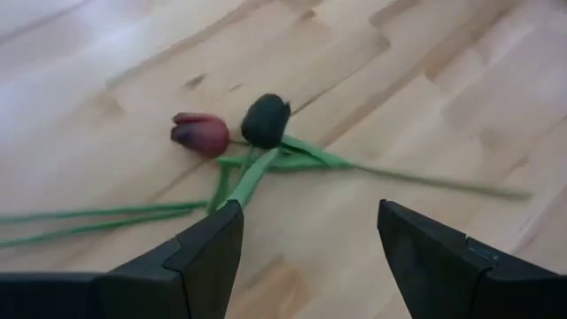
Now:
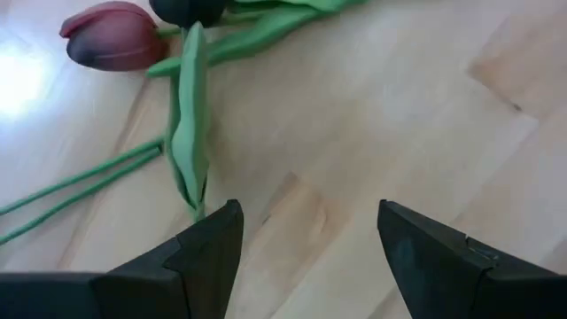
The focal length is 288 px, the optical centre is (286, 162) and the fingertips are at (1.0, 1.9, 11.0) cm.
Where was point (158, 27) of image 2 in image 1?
[229, 140]
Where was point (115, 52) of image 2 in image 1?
[201, 141]
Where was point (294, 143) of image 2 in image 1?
[286, 235]
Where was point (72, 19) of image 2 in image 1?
[186, 114]
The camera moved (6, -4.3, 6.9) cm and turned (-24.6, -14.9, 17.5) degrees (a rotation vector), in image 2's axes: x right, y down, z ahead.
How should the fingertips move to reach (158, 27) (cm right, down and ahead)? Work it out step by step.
In image 1: (229, 140)
Lens distortion: small
Without the rotation = (229, 140) rotated by (24.6, 14.9, -17.5) degrees = (277, 15)
Parallax in x = 277 - 158 = 119 px
Pixels from centre = 277 - 286 = -9 px
Depth = (focal length × move right - pixels from centre × move ahead) / parallax = (288 × 6 - (-9) × 6.9) / 119 = (1728 - (-62.1)) / 119 = 1790.1 / 119 = 15.0 cm
Right of the camera = (x - centre x) × depth / focal length = (158 - 286) × 15.0 / 288 = -6.7 cm
Down from the camera = (y - centre y) × depth / focal length = (27 - 162) × 15.0 / 288 = -7.0 cm
From the fingertips = (right, down, depth) - fingertips = (-6.7, -7.0, 15.0) - (1.0, 1.9, 11.0) = (-7.7, -8.9, 4.0) cm
Between the fingers? no
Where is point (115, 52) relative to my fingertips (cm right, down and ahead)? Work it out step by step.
In image 1: (201, 141)
Lens distortion: small
Without the rotation = (201, 141) rotated by (24.6, 14.9, -17.5) degrees = (251, 28)
Parallax in x = 251 - 115 = 136 px
Pixels from centre = 251 - 286 = -35 px
Depth = (focal length × move right - pixels from centre × move ahead) / parallax = (288 × 6 - (-35) × 6.9) / 136 = (1728 - (-241.5)) / 136 = 1969.5 / 136 = 14.5 cm
Right of the camera = (x - centre x) × depth / focal length = (115 - 286) × 14.5 / 288 = -8.6 cm
Down from the camera = (y - centre y) × depth / focal length = (52 - 162) × 14.5 / 288 = -5.5 cm
From the fingertips = (right, down, depth) - fingertips = (-8.6, -5.5, 14.5) - (1.0, 1.9, 11.0) = (-9.6, -7.4, 3.5) cm
Between the fingers? no
